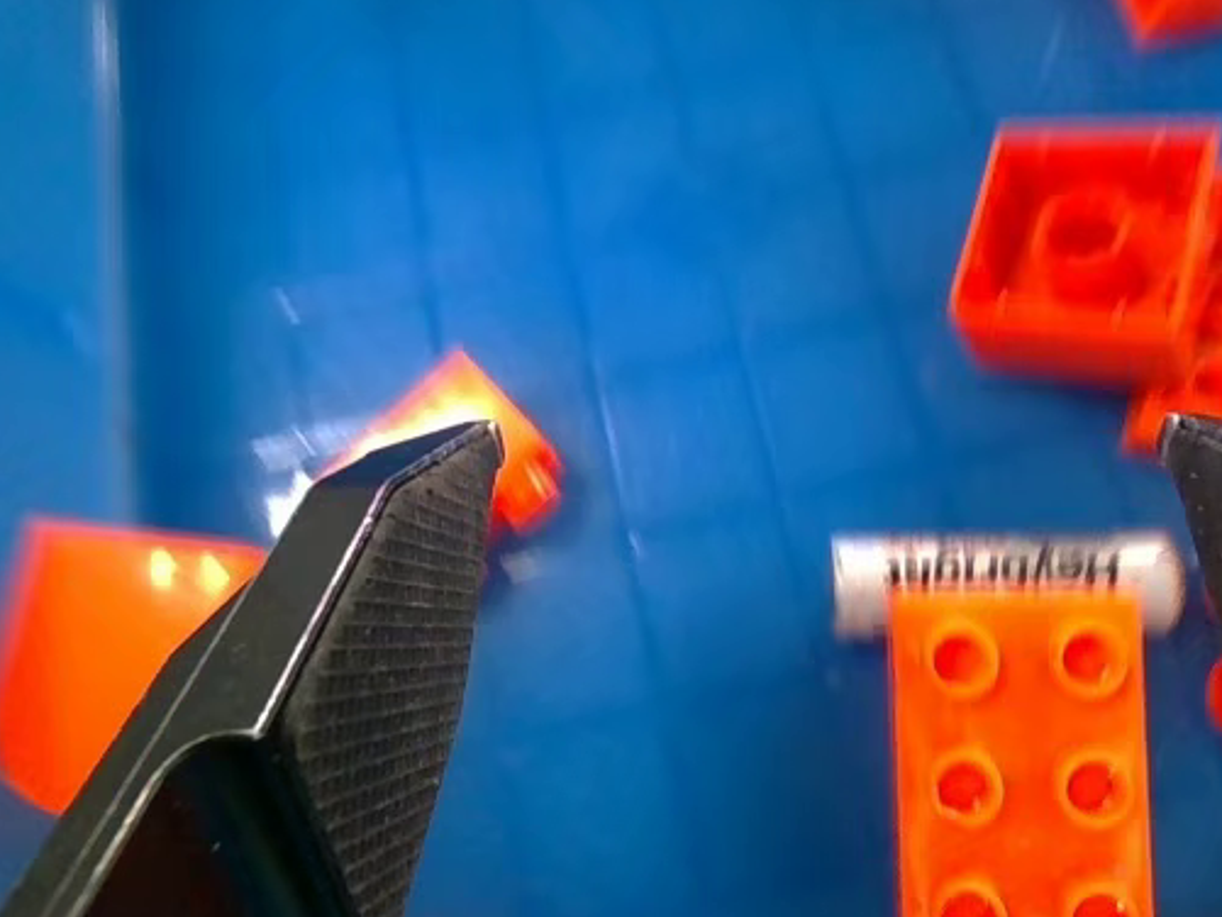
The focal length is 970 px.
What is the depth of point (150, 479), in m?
0.16
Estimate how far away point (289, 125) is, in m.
0.18
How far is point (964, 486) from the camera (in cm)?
15.0
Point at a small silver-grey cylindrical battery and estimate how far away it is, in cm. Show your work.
Pixel: (874, 562)
Edge pixels: (835, 586), (1184, 583)
Size in pixels = sqrt((1184 - 835)^2 + (586 - 583)^2) = 349 px
Physical size ≈ 4.8 cm
Distance from the camera = focal length * physical size / size in pixels = 970 * 4.8 / 349 = 13.3 cm
